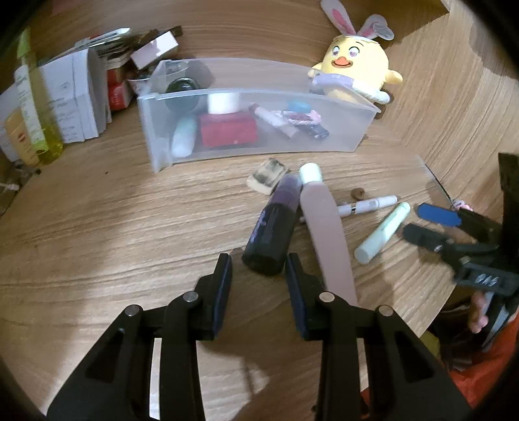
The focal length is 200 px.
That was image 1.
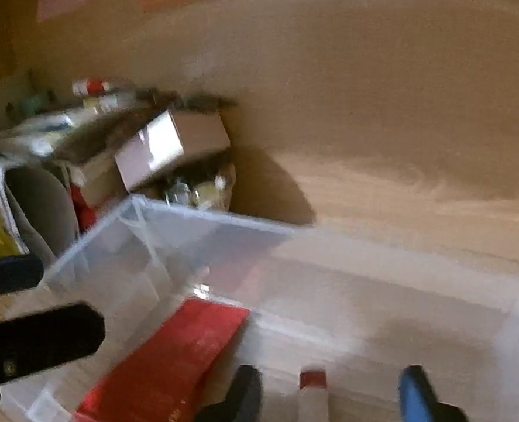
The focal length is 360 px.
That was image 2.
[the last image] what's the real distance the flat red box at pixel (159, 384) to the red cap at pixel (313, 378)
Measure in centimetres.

Measured point to point, the flat red box at pixel (159, 384) and the red cap at pixel (313, 378) are 8.8cm apart.

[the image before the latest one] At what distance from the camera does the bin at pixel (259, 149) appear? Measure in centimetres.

The bin at pixel (259, 149) lies at roughly 20.1cm from the camera.

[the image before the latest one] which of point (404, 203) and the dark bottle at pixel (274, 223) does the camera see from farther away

From the camera's viewpoint, the farther of point (404, 203) and the dark bottle at pixel (274, 223) is point (404, 203).

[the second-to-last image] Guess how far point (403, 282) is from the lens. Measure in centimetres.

Point (403, 282) has a depth from the camera of 13.6cm.

